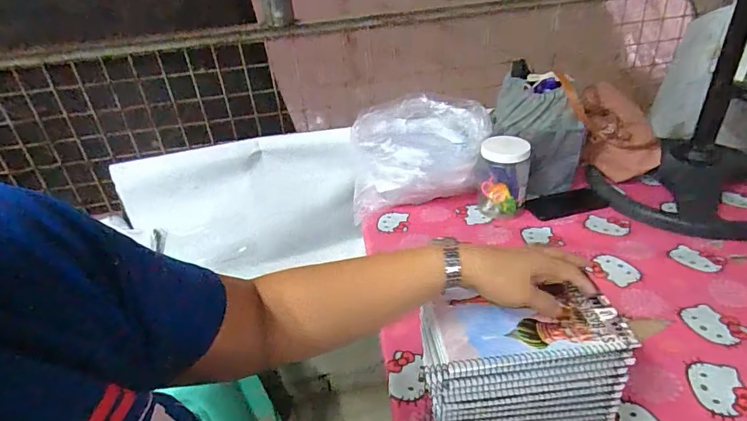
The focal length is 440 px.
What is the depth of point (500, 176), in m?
0.893
